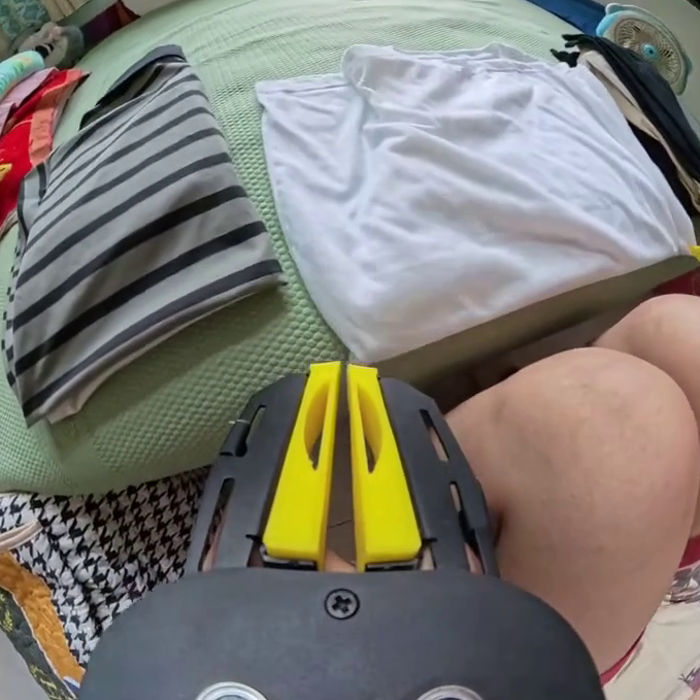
The camera sees the spot at <344, 152> at a depth of twenty-seven centimetres.
The range from the camera to the spot at <89, 373> is twenty centimetres.
The camera is separated from the spot at <343, 157> by twenty-seven centimetres.
The spot at <571, 176> is farther from the camera than the spot at <200, 293> by five centimetres.
Along the camera's viewing axis, the spot at <506, 242> is twenty-five centimetres out.
The segment joining the spot at <344, 152> and the spot at <89, 373> has a length of thirty-three centimetres.
The photo places the spot at <148, 300> at a depth of twenty-two centimetres.
The spot at <200, 293> lies at a distance from the spot at <571, 176> of about forty-four centimetres.
